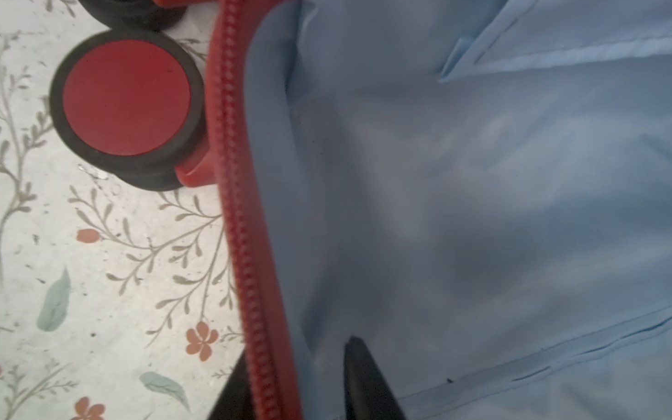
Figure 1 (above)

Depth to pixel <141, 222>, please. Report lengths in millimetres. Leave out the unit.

157

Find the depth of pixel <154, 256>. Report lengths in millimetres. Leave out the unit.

160

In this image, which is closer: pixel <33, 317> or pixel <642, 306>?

pixel <33, 317>

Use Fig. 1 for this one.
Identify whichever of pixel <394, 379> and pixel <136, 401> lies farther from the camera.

pixel <394, 379>

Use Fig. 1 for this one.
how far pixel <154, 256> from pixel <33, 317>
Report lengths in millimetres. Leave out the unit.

62

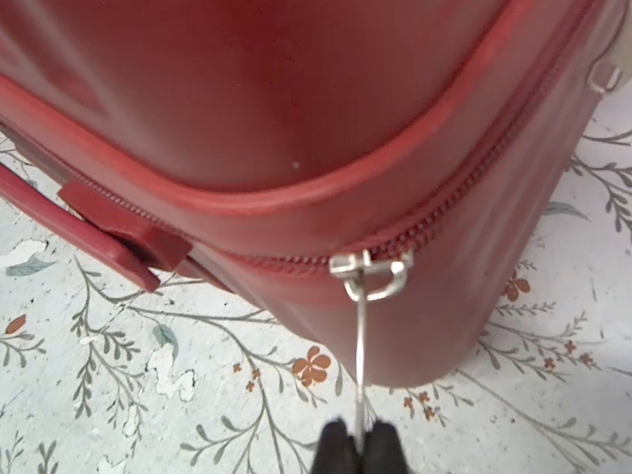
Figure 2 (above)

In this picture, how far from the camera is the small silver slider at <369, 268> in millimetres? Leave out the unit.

99

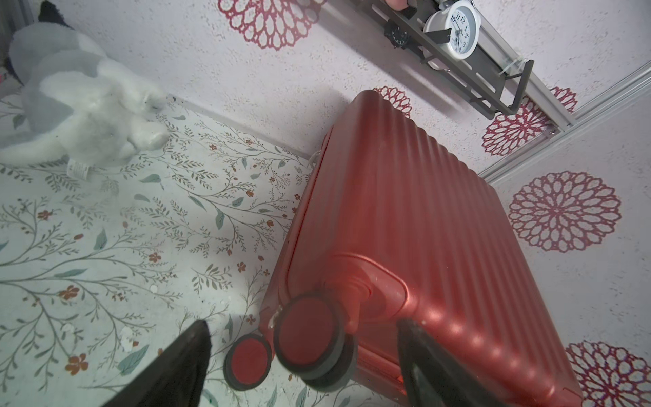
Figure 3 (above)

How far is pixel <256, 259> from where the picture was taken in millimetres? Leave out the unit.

396

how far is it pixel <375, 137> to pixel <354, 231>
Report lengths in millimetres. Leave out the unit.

178

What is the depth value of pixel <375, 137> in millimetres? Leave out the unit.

331

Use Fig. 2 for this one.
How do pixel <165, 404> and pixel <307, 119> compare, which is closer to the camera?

pixel <307, 119>

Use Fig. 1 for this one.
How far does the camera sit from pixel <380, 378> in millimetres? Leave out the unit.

81

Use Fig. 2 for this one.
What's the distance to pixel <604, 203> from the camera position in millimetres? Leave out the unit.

213

